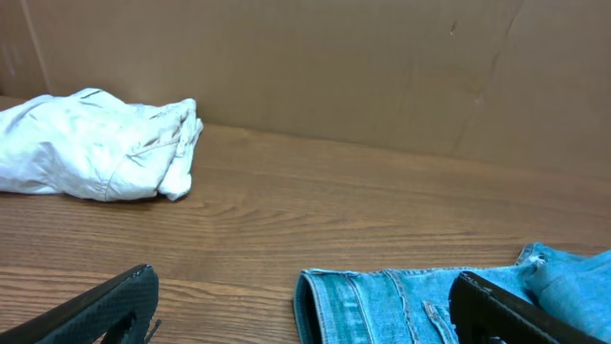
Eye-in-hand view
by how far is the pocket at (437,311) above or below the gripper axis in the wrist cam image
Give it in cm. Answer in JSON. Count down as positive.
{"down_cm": 16}
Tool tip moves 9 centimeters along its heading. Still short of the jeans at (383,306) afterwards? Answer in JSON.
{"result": true}
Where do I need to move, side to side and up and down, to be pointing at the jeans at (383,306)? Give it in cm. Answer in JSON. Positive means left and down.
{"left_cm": -6, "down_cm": 14}
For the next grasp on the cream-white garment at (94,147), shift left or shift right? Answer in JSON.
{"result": "left"}
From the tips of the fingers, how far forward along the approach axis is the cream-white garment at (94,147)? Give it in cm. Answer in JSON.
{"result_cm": 27}
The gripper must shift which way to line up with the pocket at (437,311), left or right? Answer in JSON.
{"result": "right"}
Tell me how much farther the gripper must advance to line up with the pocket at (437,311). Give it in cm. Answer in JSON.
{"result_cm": 12}
